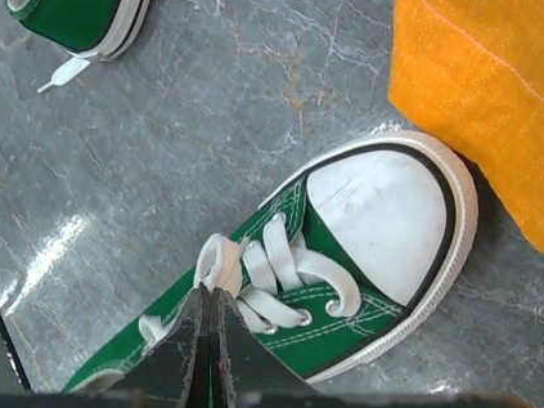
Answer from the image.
Q1. is point (337, 44) behind point (142, 104) depth-wise
Yes or no?
A1. no

Q2. need distance point (142, 104) to point (133, 207)
Answer in a sentence.
A2. I'd say 6.9 cm.

Q3. Checking: how far is point (367, 147) from point (337, 44)? Tell me briefly.
A3. ~7.7 cm

Q4. From this vantage point, how far off is point (459, 330)? Tell me briefly.
A4. Approximately 24.1 cm.

Q5. Out of point (477, 232) and point (133, 207), which is closer in? Tell me briefly.
A5. Closer: point (477, 232)

